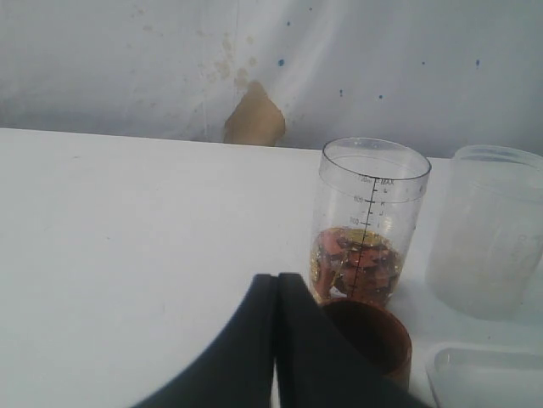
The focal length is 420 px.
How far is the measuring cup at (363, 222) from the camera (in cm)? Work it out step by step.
Actual span ≈ 8.1 cm
Opposite edges: (314, 216), (414, 229)
Span in the image = √((414 - 314)² + (229 - 216)²) = 101 px
Distance = focal length × actual span / span in the image = 420 × 8.1 / 101 = 33.7 cm
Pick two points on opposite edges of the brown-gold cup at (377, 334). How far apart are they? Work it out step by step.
Actual span ≈ 6.1 cm
Opposite edges: (341, 298), (411, 369)
Span in the image = √((411 - 341)² + (369 - 298)²) = 100 px
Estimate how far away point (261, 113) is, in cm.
75.4
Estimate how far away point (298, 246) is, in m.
0.479
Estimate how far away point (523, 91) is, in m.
0.739
